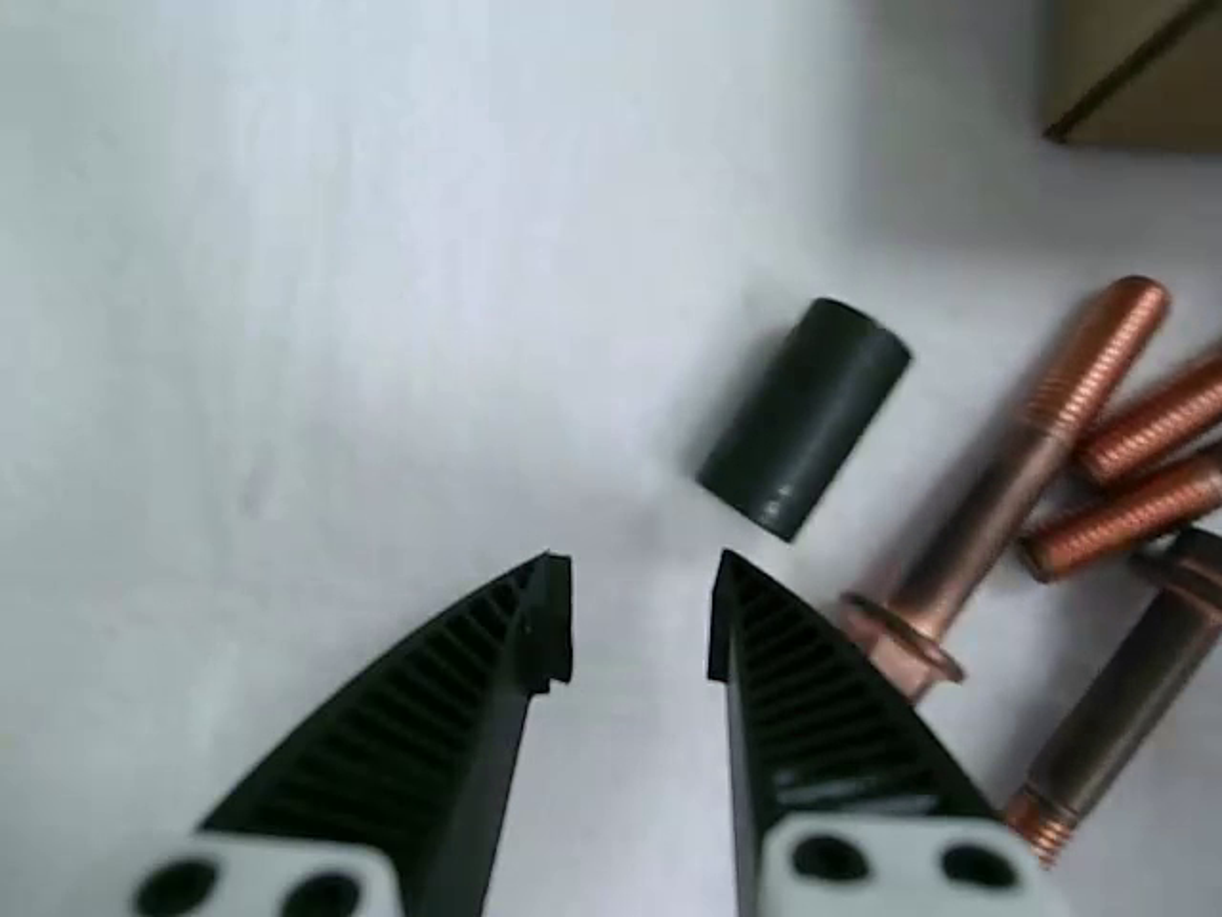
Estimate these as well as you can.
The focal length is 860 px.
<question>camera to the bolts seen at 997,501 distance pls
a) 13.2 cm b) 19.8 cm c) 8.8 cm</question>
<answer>a)</answer>
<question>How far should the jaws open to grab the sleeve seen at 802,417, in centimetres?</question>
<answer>1.7 cm</answer>
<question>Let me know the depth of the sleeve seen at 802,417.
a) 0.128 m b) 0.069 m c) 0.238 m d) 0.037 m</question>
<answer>a)</answer>
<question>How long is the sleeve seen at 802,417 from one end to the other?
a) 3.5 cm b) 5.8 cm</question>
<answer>a)</answer>
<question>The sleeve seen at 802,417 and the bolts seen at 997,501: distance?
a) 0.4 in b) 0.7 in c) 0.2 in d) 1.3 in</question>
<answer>d)</answer>
